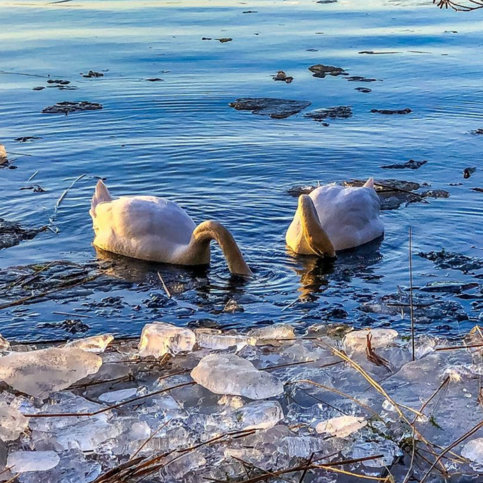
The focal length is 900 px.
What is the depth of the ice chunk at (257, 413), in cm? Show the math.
Endpoints: (236, 416), (283, 413)
Real size ~ 22.2 cm
Size in the image = sqrt((283 - 236)**2 + (416 - 413)**2) = 47 px
Depth = focal length * real size / size in the image = 900 * 22.2 / 47 = 425.1 cm
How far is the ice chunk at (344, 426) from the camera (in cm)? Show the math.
Endpoints: (316, 432), (367, 421)
Real size ~ 23.9 cm
Size in the image = sqrt((367 - 316)**2 + (432 - 421)**2) = 52 px
Depth = focal length * real size / size in the image = 900 * 23.9 / 52 = 413.7 cm
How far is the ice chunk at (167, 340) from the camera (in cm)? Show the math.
Endpoints: (140, 337), (195, 345)
Real size ~ 32.3 cm
Size in the image = sqrt((195 - 140)**2 + (345 - 337)**2) = 56 px
Depth = focal length * real size / size in the image = 900 * 32.3 / 56 = 519.1 cm
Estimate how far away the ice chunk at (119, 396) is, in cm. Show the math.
Endpoints: (98, 400), (136, 393)
Real size ~ 20.3 cm
Size in the image = sqrt((136 - 98)**2 + (400 - 393)**2) = 39 px
Depth = focal length * real size / size in the image = 900 * 20.3 / 39 = 468.5 cm
